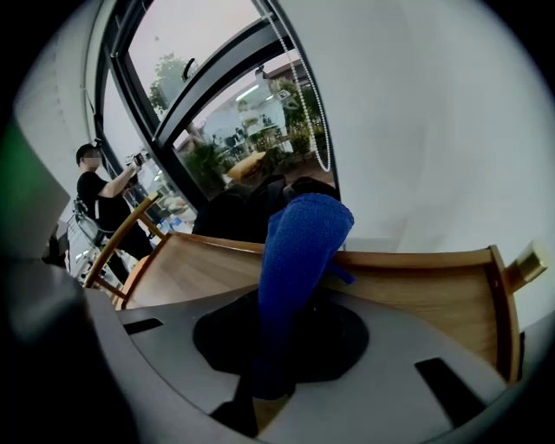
[request] How far does the spot at (177,254) lie from the point of view of this shot? Tell me briefly.
[reply] Looks like 23.8 cm.
[request] Estimate the camera's range to the cloth at pixel (295,259). Tell me briefly.
[reply] Approximately 7.5 cm.
[request] Find the depth of the spot at (182,278). Tell me briefly.
[reply] The camera is 17.4 cm from the spot at (182,278).
[request] Depth check: which is nearer the camera, the spot at (180,289) or the spot at (268,201)? Tell me briefly.
[reply] Should be the spot at (180,289).
[request] The spot at (173,263) is how far from the camera? Tell me briefly.
[reply] Depth: 21.9 cm.
[request] Give an estimate of the distance between the spot at (177,254) and the cloth at pixel (295,259). Tell me briefly.
[reply] Roughly 29.6 cm.
[request] How much distance separates the camera from the spot at (284,297)? Tell me briefly.
[reply] 7.6 cm, roughly.
